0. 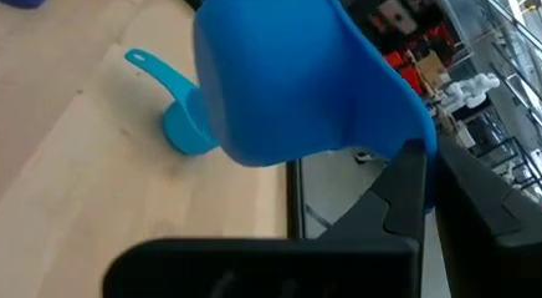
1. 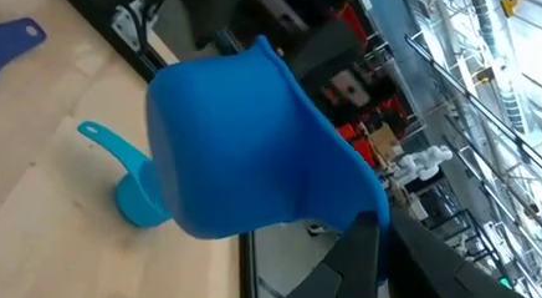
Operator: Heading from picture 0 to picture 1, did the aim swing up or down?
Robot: up
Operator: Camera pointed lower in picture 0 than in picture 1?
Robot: yes
